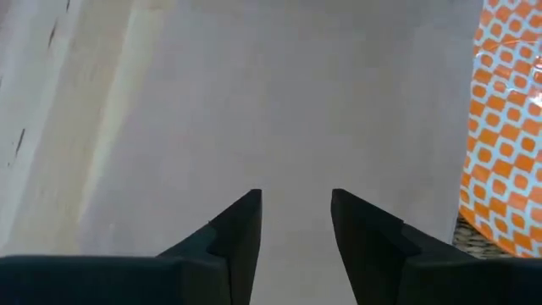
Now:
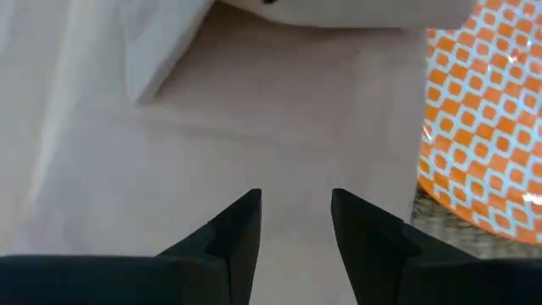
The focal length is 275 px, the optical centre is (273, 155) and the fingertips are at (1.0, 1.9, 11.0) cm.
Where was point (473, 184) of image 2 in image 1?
[514, 215]
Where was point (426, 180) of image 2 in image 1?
[467, 210]
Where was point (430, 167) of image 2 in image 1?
[470, 197]
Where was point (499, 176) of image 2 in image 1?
[540, 208]
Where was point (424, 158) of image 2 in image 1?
[464, 188]
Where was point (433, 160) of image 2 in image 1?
[472, 190]
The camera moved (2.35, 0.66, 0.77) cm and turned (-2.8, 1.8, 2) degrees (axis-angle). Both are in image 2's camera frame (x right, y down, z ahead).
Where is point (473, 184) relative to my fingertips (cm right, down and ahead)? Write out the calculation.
Same point in image 1: (514, 215)
Lens distortion: small
Corrected for the turn = (514, 215) rotated by (2.8, -1.8, -2) degrees = (499, 192)
Disparity in x = 499 − 473 = 26 px
Pixels from centre = 499 − 273 = 226 px
Depth = (focal length × move right − pixels from centre × move ahead) ÷ disparity = (275 × 2.35 − 226 × 0.77) ÷ 26 = (646.25 − 174.02) ÷ 26 = 472.23 ÷ 26 = 18.2 cm
Right of the camera ≈ 13.5 cm
Down from the camera ≈ 1.9 cm
From the fingertips = (right, down, depth) − fingertips = (13.5, 1.9, 18.2) − (1.0, 1.9, 11.0) = (12.5, 0.0, 7.2) cm
Between the fingers? no
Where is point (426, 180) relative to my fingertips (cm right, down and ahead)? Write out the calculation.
Same point in image 1: (467, 210)
Lens distortion: small
Corrected for the turn = (467, 210) rotated by (2.8, -1.8, -2) degrees = (454, 189)
Disparity in x = 454 − 426 = 28 px
Pixels from centre = 454 − 273 = 181 px
Depth = (focal length × move right − pixels from centre × move ahead) ÷ disparity = (275 × 2.35 − 181 × 0.77) ÷ 28 = (646.25 − 139.37) ÷ 28 = 506.88 ÷ 28 = 18.1 cm
Right of the camera = (x − centre x) × depth ÷ focal length = (426 − 273) × 18.1 ÷ 275 = 10.1 cm
Down from the camera = (y − centre y) × depth ÷ focal length = (180 − 155) × 18.1 ÷ 275 = 1.6 cm
From the fingertips = (right, down, depth) − fingertips = (10.1, 1.6, 18.1) − (1.0, 1.9, 11.0) = (9.1, -0.3, 7.1) cm
Between the fingers? no
